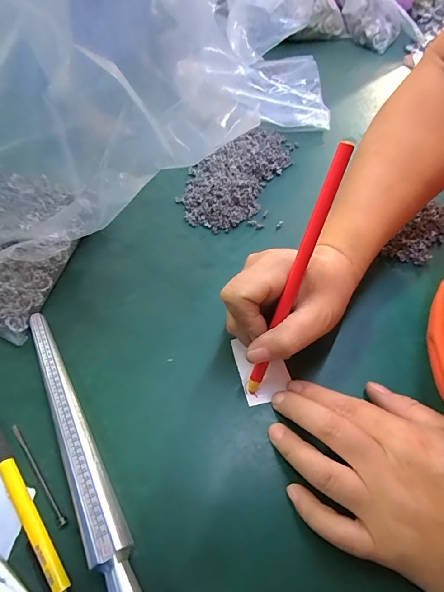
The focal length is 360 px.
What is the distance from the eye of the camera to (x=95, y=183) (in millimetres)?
375

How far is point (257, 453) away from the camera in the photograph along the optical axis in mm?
240

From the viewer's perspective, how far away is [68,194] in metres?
0.366

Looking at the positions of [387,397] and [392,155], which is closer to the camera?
[387,397]

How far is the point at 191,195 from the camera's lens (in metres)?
0.378

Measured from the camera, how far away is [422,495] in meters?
0.184

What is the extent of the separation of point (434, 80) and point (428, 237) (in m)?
0.132

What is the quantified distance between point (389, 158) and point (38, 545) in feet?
1.122

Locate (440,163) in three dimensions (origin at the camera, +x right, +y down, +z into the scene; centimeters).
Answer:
(16.6, -10.0, 27.2)

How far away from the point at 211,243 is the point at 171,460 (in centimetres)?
19.6

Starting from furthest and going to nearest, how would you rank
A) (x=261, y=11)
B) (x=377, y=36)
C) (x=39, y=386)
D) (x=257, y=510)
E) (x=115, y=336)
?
(x=377, y=36), (x=261, y=11), (x=115, y=336), (x=39, y=386), (x=257, y=510)

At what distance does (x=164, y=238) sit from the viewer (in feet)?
1.161

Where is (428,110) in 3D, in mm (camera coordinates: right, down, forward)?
(155, -139, 269)

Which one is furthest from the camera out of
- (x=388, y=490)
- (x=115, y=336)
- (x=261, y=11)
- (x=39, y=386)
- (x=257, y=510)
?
(x=261, y=11)

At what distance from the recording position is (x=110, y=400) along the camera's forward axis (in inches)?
10.02

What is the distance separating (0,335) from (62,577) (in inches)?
6.90

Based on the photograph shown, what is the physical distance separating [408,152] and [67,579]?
351 mm

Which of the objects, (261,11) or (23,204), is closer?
(23,204)

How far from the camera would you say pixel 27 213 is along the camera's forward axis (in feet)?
1.164

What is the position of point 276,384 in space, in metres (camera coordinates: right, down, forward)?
(0.039, 0.064, 0.258)

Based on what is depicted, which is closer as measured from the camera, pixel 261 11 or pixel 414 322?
pixel 414 322

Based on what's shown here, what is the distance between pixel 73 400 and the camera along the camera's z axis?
0.797 ft

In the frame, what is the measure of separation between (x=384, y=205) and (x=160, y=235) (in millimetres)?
203
